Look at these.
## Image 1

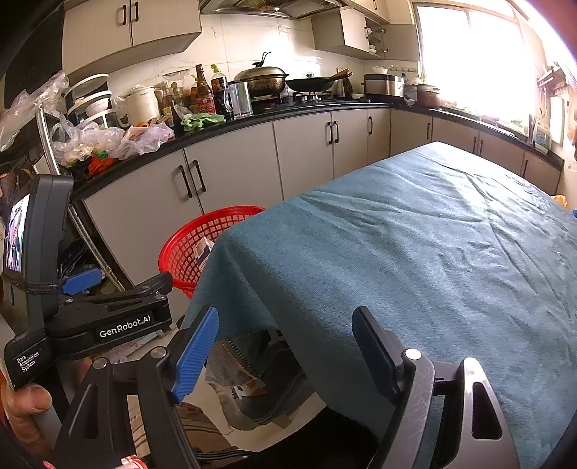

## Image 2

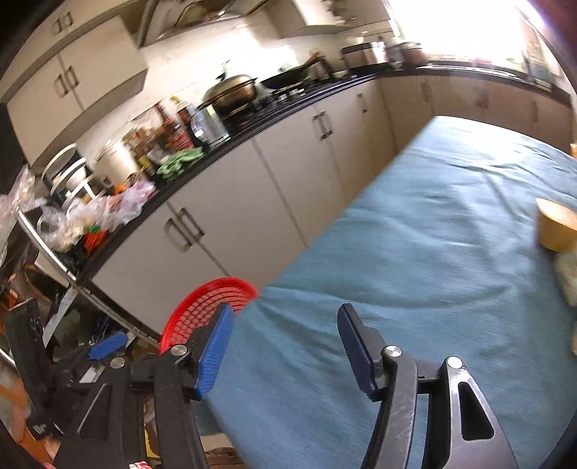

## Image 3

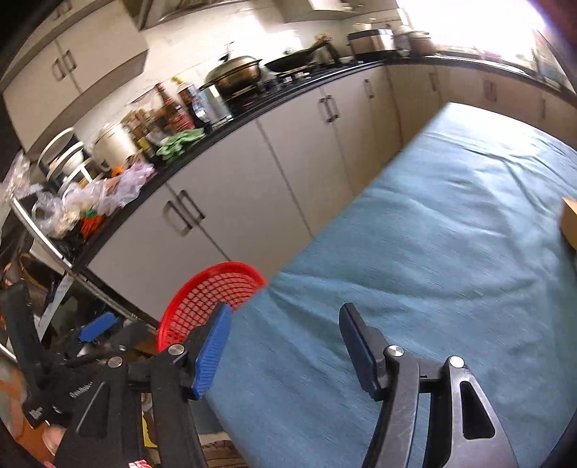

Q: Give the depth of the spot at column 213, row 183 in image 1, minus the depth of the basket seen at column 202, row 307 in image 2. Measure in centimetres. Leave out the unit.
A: 40
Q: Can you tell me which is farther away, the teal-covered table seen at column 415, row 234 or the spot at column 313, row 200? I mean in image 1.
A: spot at column 313, row 200
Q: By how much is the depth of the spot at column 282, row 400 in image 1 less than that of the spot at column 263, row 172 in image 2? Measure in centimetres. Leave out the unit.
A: 51
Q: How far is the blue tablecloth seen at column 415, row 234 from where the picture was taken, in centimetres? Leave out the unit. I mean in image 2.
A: 20
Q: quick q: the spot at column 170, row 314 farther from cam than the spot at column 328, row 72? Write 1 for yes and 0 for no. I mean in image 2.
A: 0
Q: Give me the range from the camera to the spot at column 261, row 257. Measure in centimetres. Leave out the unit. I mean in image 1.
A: 19
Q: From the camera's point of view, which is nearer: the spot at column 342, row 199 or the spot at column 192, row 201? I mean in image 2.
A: spot at column 192, row 201
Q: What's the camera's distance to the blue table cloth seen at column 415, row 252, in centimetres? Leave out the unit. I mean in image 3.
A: 16
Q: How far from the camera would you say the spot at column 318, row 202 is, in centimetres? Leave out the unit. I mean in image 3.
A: 108
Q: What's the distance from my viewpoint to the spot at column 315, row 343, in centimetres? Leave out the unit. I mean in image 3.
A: 15
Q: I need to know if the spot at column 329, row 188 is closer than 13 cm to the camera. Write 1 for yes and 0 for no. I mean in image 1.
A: 0
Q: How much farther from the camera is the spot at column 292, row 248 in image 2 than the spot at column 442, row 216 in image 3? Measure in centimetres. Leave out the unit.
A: 92
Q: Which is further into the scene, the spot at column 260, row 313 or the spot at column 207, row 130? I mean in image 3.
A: spot at column 207, row 130
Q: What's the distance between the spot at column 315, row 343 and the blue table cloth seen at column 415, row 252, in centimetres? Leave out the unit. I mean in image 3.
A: 11
